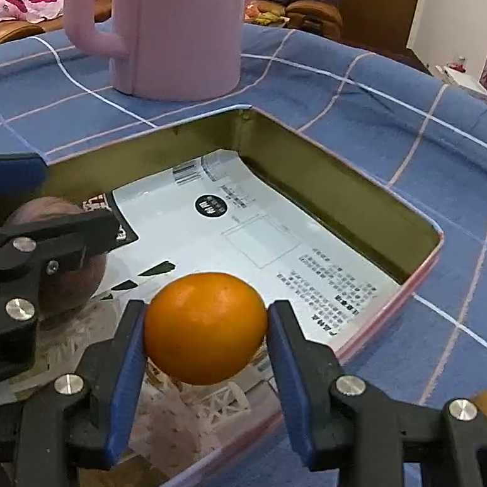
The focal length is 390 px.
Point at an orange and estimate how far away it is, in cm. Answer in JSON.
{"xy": [206, 322], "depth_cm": 10.1}
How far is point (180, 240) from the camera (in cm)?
20.9
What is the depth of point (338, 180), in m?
0.206
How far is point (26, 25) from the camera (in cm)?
173.5
